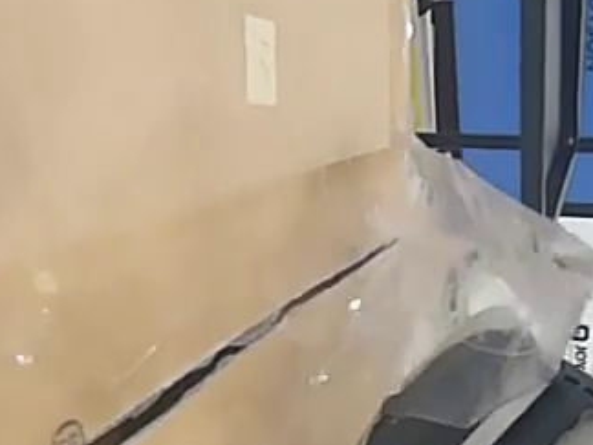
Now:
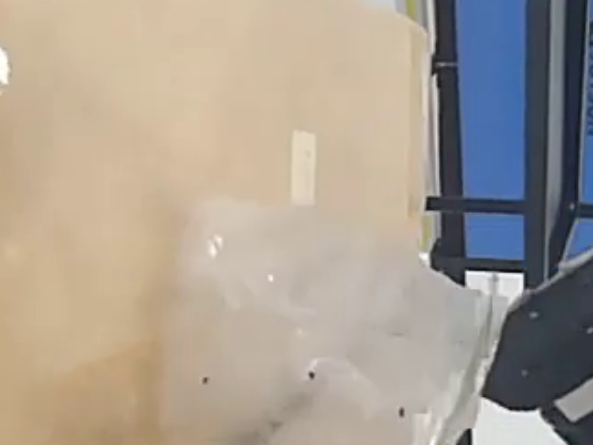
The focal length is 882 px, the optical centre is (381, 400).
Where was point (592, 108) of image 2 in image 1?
[590, 45]
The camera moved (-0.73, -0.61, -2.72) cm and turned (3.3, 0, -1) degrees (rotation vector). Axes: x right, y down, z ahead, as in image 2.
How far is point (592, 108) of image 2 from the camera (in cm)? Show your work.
In image 1: (590, 45)
Lens distortion: small
With the camera's turn undone = (590, 45) rotated by (-3.3, 0, 1) degrees = (591, 106)
Parallax in y = 106 - 108 = -2 px, too small to triangulate
Depth ≈ 297.6 cm
